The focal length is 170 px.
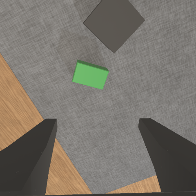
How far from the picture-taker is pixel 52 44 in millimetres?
285

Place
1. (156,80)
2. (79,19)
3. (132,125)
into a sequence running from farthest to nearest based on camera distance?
1. (132,125)
2. (156,80)
3. (79,19)

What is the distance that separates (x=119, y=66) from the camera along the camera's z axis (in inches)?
12.34

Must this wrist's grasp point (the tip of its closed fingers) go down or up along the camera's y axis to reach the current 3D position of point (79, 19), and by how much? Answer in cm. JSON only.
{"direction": "up", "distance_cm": 14.7}

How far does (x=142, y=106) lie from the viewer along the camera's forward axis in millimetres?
354

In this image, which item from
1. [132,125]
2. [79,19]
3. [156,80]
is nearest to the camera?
[79,19]

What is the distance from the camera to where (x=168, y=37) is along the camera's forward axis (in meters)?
0.302

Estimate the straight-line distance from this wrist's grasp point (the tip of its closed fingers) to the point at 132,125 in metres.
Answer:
0.263

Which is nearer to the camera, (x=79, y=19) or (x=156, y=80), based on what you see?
(x=79, y=19)

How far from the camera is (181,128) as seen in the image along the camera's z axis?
0.389 m

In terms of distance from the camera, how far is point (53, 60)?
0.296 metres

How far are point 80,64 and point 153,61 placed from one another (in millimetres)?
139

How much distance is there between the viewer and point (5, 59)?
28.7 cm

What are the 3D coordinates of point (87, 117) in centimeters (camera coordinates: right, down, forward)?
(-2.2, 4.2, 35.1)

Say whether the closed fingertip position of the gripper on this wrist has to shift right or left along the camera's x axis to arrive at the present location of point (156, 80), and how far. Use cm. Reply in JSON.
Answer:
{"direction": "right", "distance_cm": 11.4}

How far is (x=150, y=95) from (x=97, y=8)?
7.90 inches

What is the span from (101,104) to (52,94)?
0.100 meters

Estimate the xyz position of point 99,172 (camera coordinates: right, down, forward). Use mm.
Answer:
(2, 184, 417)

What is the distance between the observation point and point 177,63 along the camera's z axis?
1.062 ft

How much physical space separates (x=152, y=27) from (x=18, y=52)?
0.235m

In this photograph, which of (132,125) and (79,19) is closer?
(79,19)

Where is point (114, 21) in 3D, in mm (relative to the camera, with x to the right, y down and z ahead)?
(23, -103, 227)

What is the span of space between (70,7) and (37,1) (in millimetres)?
52

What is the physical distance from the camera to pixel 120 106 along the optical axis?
1.144 feet

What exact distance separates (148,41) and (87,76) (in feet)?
0.415
